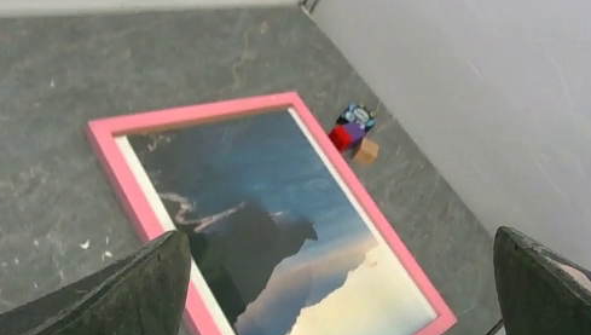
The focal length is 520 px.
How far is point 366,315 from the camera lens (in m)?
0.673

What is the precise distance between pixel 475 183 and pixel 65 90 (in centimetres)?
66.9

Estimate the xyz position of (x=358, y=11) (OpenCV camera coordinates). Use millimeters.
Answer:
(127, -308, 1029)

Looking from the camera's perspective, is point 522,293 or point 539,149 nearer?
point 522,293

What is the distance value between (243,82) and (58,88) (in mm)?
273

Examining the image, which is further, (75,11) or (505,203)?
(505,203)

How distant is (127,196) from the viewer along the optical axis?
62.5cm

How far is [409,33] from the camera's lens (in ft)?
3.133

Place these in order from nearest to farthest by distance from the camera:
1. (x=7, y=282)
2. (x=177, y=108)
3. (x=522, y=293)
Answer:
(x=522, y=293) → (x=7, y=282) → (x=177, y=108)

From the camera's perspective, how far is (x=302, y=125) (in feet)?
2.773

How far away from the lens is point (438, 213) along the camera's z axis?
86.1 cm

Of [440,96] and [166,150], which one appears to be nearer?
[166,150]

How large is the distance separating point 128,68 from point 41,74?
4.45 inches

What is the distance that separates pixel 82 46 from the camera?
2.466 feet

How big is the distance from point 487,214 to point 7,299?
2.382 feet

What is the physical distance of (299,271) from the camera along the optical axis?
0.670m

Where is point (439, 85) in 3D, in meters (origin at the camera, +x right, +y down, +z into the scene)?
(0.264, -0.150, 0.933)

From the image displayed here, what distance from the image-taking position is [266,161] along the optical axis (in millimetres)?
766

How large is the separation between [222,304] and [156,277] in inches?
19.41

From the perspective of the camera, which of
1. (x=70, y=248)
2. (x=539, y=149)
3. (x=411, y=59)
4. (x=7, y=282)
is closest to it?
(x=7, y=282)

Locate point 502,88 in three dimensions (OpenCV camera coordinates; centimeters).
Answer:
(34.8, -13.2, 84.8)

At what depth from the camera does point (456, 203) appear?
2.950ft

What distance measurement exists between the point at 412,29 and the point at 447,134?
0.669 ft
